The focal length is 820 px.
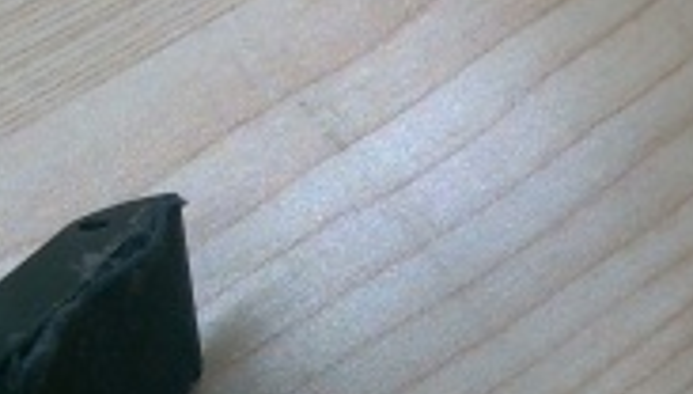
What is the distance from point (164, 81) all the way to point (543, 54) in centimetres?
5.5

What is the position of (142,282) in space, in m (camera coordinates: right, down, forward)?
(-0.019, 0.008, 0.081)

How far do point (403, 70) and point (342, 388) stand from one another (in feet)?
0.16

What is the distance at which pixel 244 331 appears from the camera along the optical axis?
0.10 meters

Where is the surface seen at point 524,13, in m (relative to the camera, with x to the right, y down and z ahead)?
(0.027, -0.027, 0.123)

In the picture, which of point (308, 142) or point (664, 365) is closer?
point (664, 365)

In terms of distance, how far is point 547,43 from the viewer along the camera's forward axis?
12.0cm

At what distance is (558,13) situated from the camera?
123mm

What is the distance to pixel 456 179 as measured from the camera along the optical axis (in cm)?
11.1

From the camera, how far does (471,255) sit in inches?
4.15

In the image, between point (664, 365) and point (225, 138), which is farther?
point (225, 138)

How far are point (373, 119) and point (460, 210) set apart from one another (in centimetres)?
1.9

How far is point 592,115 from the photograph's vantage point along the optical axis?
0.373 feet

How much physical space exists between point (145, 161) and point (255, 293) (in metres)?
0.03

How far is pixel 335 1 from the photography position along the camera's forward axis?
0.13m

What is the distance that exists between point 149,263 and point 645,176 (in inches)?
2.57

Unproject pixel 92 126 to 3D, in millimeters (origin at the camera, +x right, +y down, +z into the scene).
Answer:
(-35, -9, 121)

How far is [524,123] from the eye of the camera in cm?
11.4

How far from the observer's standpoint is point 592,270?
0.10 m
